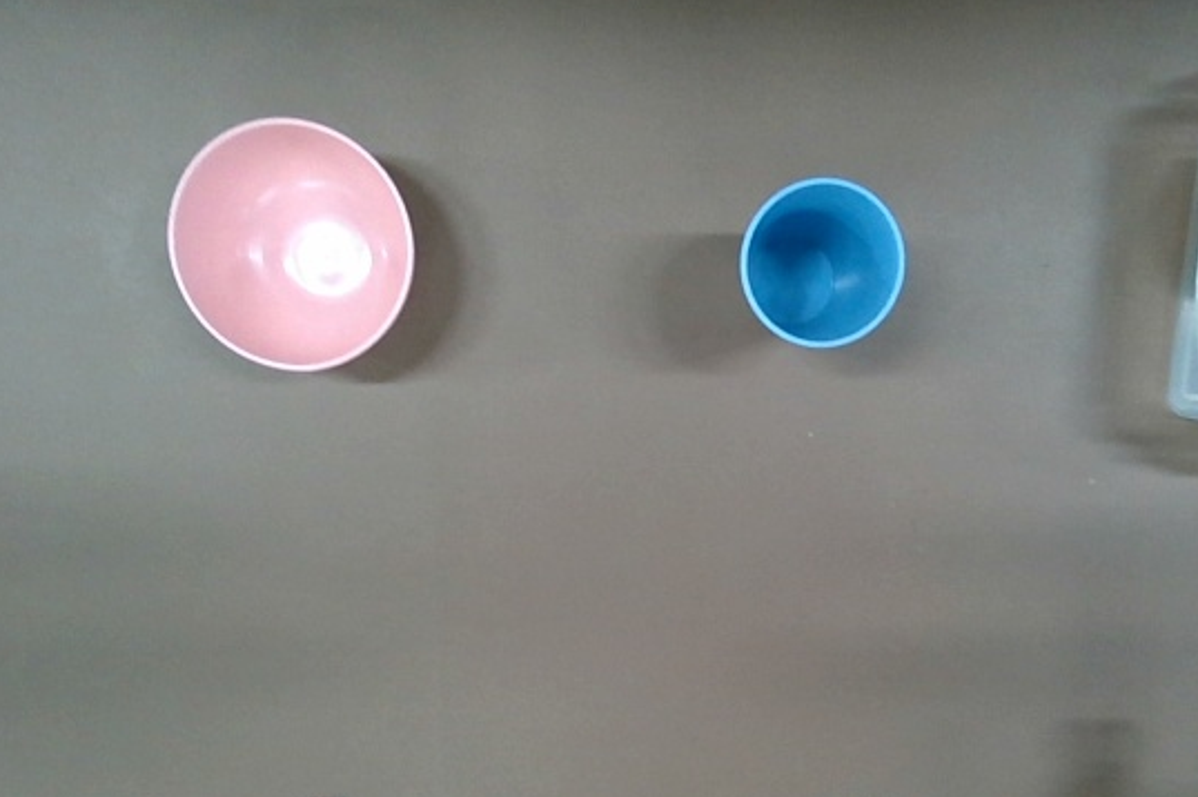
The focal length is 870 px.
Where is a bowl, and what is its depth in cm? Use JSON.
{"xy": [290, 228], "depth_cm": 51.6}
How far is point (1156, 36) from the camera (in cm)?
51.8
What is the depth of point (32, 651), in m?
0.569
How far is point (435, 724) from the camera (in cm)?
58.3
